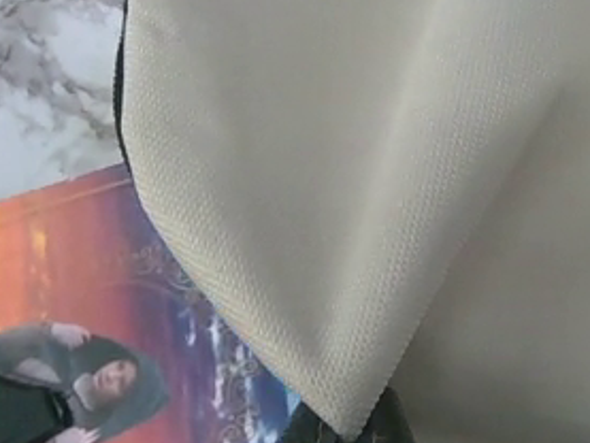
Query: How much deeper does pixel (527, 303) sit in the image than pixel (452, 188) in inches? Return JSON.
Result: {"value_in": 1.5}
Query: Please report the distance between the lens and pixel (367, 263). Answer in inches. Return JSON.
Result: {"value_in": 4.9}
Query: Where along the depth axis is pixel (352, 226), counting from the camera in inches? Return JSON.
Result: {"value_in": 5.2}
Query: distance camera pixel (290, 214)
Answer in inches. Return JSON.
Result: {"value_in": 5.2}
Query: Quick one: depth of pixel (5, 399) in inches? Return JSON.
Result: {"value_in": 10.1}
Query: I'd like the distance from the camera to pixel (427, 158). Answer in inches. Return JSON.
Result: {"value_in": 5.2}
